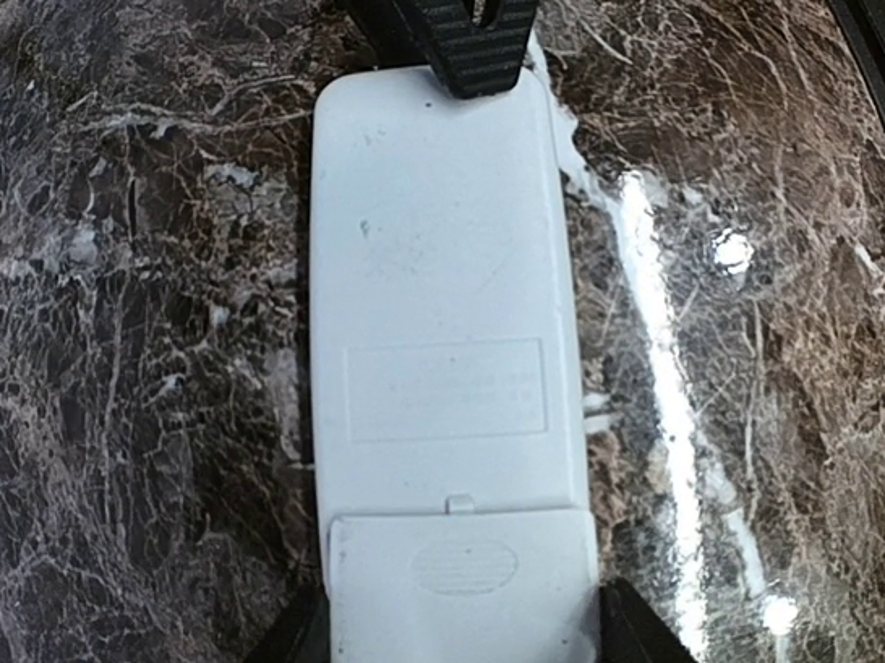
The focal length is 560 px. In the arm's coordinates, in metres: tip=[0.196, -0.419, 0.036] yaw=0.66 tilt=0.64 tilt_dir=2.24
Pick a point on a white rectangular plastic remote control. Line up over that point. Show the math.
White rectangular plastic remote control: at (459, 555)
Going straight down, the gripper lands at: (468, 610)
Error right in the picture: about -0.001 m
Error up in the picture: about 0.011 m
Picture right, in the arm's axes = (cos(yaw), sin(yaw)) = (cos(0.66), sin(0.66)) = (0.790, 0.613)
Picture up, in the arm's axes = (-sin(yaw), cos(yaw)) = (-0.613, 0.790)
Move = error right * picture right + error up * picture up = -0.001 * (0.790, 0.613) + 0.011 * (-0.613, 0.790) = (-0.008, 0.008) m
Goal = tip + move = (0.196, -0.419) + (-0.008, 0.008) = (0.188, -0.411) m
Length of the move = sqrt((-0.008)^2 + 0.008^2) = 0.011 m
Lined up before the move (within 0.02 m)? 0.011 < 0.02, so yes
